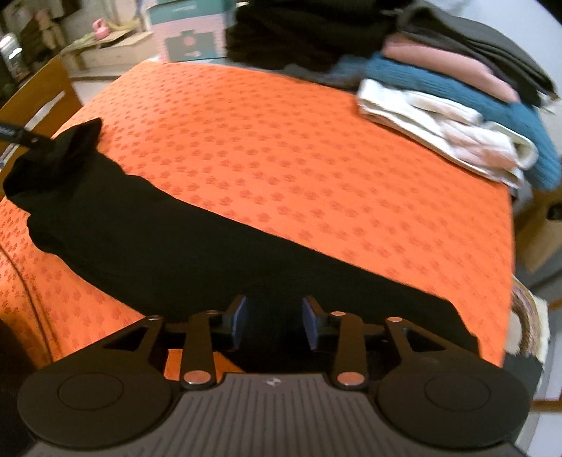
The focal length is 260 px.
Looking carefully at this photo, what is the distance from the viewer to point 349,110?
35.4 cm

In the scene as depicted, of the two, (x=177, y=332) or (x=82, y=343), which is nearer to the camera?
(x=177, y=332)

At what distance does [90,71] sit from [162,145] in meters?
3.388

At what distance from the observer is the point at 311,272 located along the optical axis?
9.39 inches

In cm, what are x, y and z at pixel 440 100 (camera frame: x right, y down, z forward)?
(24.3, -20.8, 27.5)

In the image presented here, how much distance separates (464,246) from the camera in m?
0.254

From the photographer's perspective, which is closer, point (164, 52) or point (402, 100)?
point (402, 100)

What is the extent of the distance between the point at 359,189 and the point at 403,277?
0.370ft

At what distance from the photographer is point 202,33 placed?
395 millimetres

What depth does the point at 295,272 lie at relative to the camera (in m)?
0.239

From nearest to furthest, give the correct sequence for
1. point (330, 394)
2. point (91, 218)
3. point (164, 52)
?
point (330, 394)
point (91, 218)
point (164, 52)

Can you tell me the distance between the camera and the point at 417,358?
6.2cm

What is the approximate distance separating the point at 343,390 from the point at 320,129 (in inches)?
13.52

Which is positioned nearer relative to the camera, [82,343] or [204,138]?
[82,343]

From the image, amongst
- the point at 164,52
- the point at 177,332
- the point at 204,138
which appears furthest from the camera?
the point at 164,52

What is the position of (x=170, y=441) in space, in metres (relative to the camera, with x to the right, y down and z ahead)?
(-0.019, 0.037, 0.036)

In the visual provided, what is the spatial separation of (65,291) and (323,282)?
290mm

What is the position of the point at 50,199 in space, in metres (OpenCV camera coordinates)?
(-0.331, -0.069, 0.285)

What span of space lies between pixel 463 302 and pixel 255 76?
0.477 m

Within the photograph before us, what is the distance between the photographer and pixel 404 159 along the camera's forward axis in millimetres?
311

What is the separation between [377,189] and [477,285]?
170 millimetres

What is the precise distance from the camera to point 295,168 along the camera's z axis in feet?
0.988

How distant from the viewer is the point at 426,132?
0.307 metres
